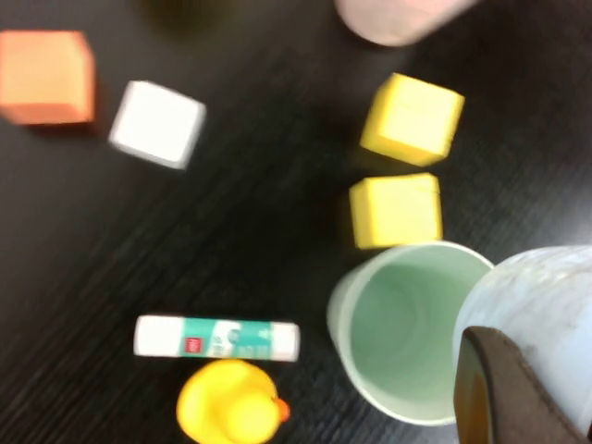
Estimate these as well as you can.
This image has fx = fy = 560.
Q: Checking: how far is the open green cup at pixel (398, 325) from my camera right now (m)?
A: 0.318
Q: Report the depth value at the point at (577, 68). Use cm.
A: 35.9
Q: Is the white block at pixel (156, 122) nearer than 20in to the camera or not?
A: yes
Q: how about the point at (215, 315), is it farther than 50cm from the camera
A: no
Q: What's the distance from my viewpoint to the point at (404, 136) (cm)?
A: 30.6
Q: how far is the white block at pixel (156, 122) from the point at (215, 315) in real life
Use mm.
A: 108
